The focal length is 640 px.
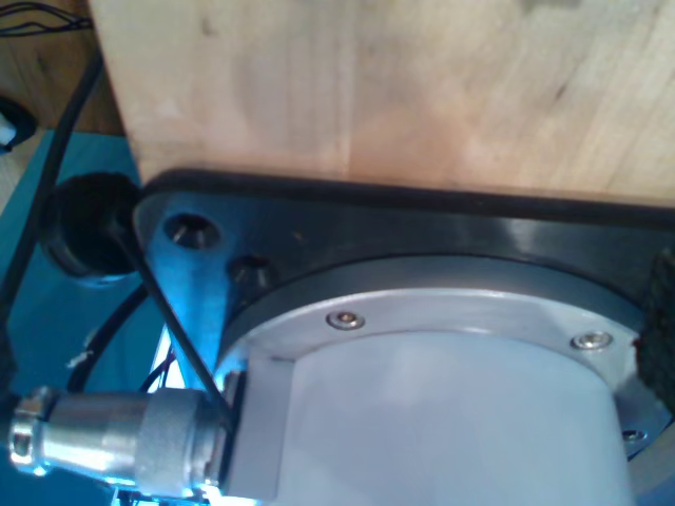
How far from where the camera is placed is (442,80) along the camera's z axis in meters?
0.110

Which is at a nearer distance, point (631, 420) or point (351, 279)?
point (351, 279)

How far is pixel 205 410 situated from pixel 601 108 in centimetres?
10.5

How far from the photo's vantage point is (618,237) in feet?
0.425

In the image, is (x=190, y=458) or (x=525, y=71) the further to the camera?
(x=190, y=458)

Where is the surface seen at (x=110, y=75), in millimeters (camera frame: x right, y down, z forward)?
(-40, -32, 115)

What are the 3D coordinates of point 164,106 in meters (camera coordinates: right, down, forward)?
(-0.032, -0.028, 0.120)

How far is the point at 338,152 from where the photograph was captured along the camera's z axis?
0.410ft

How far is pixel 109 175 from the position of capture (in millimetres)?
144

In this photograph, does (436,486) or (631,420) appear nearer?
(436,486)

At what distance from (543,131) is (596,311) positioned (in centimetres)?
4.1

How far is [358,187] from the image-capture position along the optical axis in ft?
0.428

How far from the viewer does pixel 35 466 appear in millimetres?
149

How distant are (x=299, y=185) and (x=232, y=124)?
0.060 feet

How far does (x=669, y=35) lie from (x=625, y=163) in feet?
0.089

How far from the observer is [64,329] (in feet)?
3.385

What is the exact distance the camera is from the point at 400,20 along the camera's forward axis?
0.103 metres

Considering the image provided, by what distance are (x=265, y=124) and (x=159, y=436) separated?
7.6 centimetres

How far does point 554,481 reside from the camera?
0.400 feet

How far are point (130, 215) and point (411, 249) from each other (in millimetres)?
63

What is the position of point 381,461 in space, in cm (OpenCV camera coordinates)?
(0.9, 3.9, 12.3)
